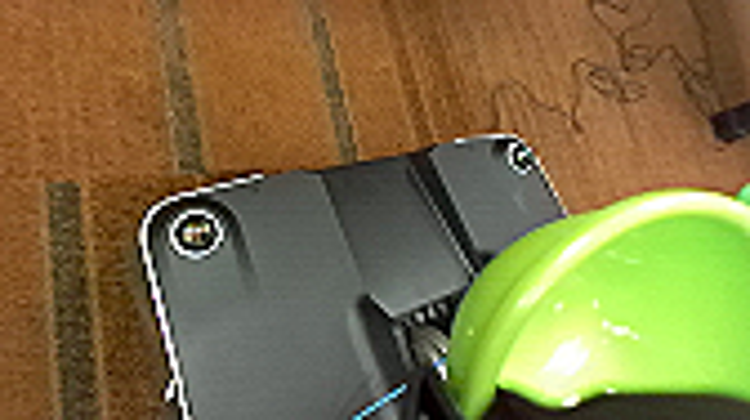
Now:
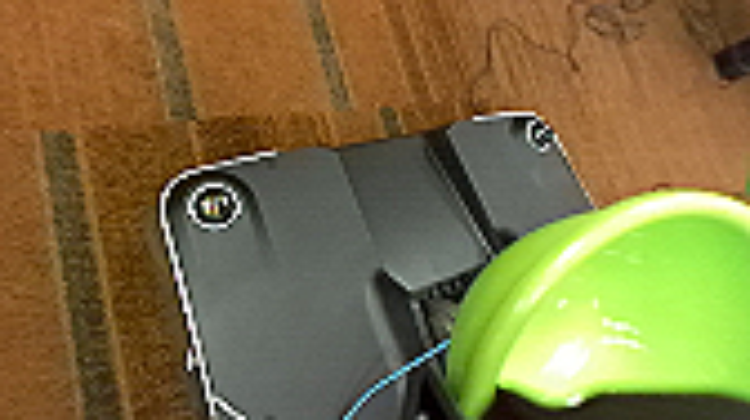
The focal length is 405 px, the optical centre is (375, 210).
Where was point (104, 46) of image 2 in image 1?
[118, 96]
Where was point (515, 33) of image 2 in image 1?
[521, 91]
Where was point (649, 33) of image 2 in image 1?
[649, 95]
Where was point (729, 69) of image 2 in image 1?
[726, 131]
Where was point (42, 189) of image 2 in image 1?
[42, 241]
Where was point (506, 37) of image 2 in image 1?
[512, 96]
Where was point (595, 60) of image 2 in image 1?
[597, 119]
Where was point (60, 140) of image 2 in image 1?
[65, 189]
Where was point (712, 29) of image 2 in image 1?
[708, 91]
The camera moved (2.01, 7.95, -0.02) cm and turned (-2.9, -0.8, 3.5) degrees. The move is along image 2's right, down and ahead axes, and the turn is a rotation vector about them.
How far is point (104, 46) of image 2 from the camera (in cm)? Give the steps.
Same point in image 1: (118, 96)
Lens distortion: small
Without the rotation = (118, 96) rotated by (2.9, 0.8, -3.5) degrees = (115, 91)
Disparity in y = 91 - 46 = 45 px
Pixels from centre = 91 - 210 = -119 px
Depth = (focal length * move down - pixels from centre * move ahead) / disparity = (405 * 7.95 - (-119) * (-0.02)) / 45 = (3219.75 - 2.38) / 45 = 3217.37 / 45 = 71.5 cm
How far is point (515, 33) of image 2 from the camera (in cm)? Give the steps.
Same point in image 1: (521, 91)
Lens distortion: small
Without the rotation = (521, 91) rotated by (2.9, 0.8, -3.5) degrees = (522, 59)
Disparity in y = 59 - 33 = 26 px
Pixels from centre = 59 - 210 = -151 px
Depth = (focal length * move down - pixels from centre * move ahead) / disparity = (405 * 7.95 - (-151) * (-0.02)) / 26 = (3219.75 - 3.02) / 26 = 3216.73 / 26 = 123.7 cm
